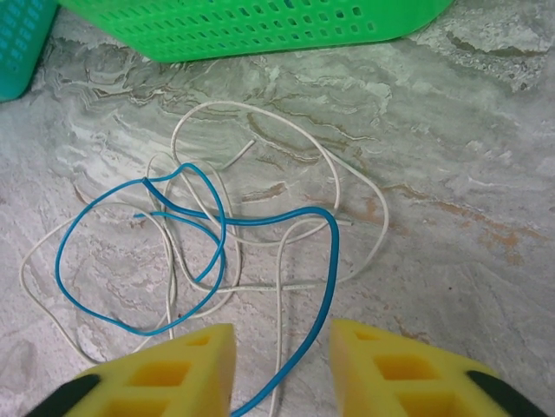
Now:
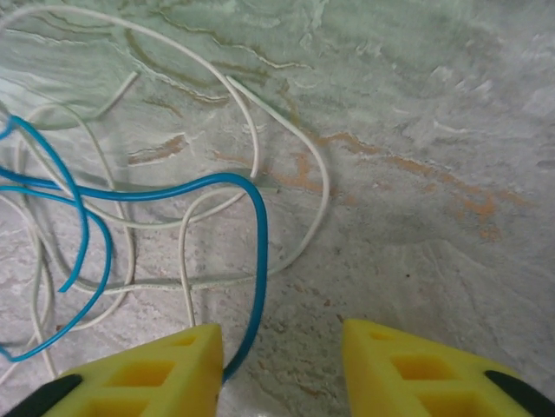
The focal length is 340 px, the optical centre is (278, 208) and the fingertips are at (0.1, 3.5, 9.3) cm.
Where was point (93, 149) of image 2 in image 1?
[217, 191]
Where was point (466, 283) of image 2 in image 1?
[496, 296]
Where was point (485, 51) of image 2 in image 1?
[505, 131]
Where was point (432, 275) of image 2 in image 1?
[469, 289]
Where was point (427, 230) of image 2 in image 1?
[465, 255]
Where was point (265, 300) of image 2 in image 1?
[334, 302]
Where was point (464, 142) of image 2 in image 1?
[492, 192]
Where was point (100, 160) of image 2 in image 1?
[222, 198]
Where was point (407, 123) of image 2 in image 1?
[448, 178]
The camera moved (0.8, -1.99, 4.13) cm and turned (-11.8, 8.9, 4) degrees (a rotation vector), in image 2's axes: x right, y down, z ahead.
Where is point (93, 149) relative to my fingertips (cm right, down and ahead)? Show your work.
In image 1: (217, 191)
Lens distortion: small
Without the rotation = (217, 191) rotated by (11.8, -8.9, -4) degrees = (154, 123)
Disparity in x = 154 - 93 = 61 px
Pixels from centre = 154 - 278 = -124 px
Depth = (focal length × move right - pixels from centre × move ahead) / disparity = (340 × 0.8 - (-124) × 4.13) / 61 = (272 - (-512.12)) / 61 = 784.12 / 61 = 12.9 cm
Right of the camera = (x - centre x) × depth / focal length = (93 - 278) × 12.9 / 340 = -7.0 cm
Down from the camera = (y - centre y) × depth / focal length = (149 - 208) × 12.9 / 340 = -2.2 cm
From the fingertips = (right, down, depth) - fingertips = (-7.0, -2.2, 12.9) - (0.1, 3.5, 9.3) = (-7.1, -5.7, 3.6) cm
Between the fingers? no
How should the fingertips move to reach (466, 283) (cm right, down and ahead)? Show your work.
In image 1: (496, 296)
Lens distortion: small
Without the rotation = (496, 296) rotated by (11.8, -8.9, -4) degrees = (426, 208)
Disparity in y = 208 - 283 = -75 px
Pixels from centre = 208 - 208 = 0 px
Depth = (focal length × move down - pixels from centre × move ahead) / disparity = (340 × (-1.99) - 0 × 4.13) / (-75) = (-676.6 - 0) / (-75) = -676.6 / (-75) = 9.0 cm
Right of the camera = (x - centre x) × depth / focal length = (466 - 278) × 9.0 / 340 = 5.0 cm
Down from the camera = (y - centre y) × depth / focal length = (283 - 208) × 9.0 / 340 = 2.0 cm
From the fingertips = (right, down, depth) - fingertips = (5.0, 2.0, 9.0) - (0.1, 3.5, 9.3) = (4.9, -1.5, -0.3) cm
Between the fingers? maybe
